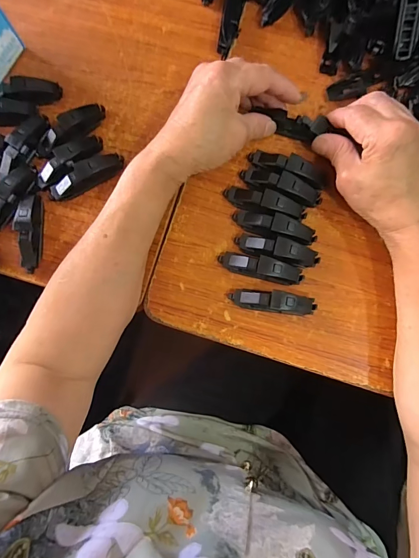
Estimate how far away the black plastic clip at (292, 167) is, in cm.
35.3
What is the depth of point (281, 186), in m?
0.34
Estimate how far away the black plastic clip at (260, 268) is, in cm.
34.3
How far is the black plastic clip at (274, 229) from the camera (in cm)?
34.7
